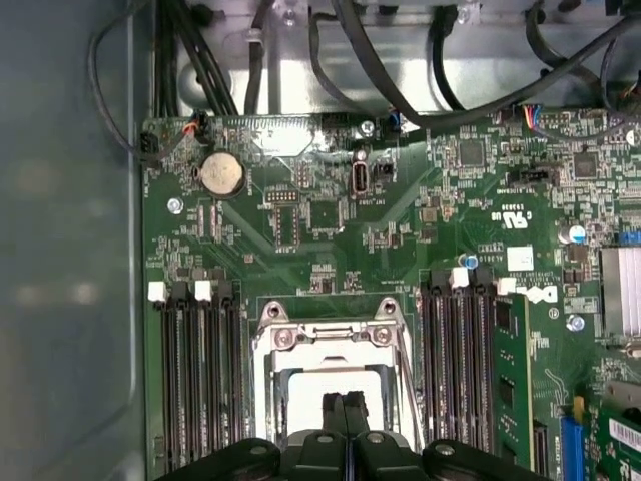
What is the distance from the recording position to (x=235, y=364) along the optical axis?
19.1 cm

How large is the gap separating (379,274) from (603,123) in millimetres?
139

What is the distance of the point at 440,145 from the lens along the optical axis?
7.83 inches

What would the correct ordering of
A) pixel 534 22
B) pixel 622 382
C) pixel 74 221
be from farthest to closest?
1. pixel 534 22
2. pixel 622 382
3. pixel 74 221

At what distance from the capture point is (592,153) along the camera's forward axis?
7.88 inches

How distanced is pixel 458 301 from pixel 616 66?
15.9 cm

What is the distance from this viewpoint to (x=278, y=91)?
8.40 inches

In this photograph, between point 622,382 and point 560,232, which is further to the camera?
point 560,232

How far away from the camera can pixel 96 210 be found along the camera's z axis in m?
0.158

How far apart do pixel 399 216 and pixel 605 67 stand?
124 mm

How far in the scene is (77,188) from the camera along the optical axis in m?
0.145

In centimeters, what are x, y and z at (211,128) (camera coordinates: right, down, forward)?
(-5.3, -5.8, 19.6)

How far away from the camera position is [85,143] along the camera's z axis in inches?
5.96

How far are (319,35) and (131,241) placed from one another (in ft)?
0.475

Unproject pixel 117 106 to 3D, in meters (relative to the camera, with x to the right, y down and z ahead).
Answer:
(-0.091, -0.063, 0.177)

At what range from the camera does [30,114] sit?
12.2 centimetres

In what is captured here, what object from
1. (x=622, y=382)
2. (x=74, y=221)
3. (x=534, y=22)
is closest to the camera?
(x=74, y=221)

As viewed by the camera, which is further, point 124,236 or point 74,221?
point 124,236

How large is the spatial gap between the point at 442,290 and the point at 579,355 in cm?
8.1

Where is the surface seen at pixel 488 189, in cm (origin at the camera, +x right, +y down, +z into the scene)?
(8.5, -2.8, 19.9)

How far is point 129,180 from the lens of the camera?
18.7 cm

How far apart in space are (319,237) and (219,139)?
7.0cm

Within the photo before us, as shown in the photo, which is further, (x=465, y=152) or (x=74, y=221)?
(x=465, y=152)
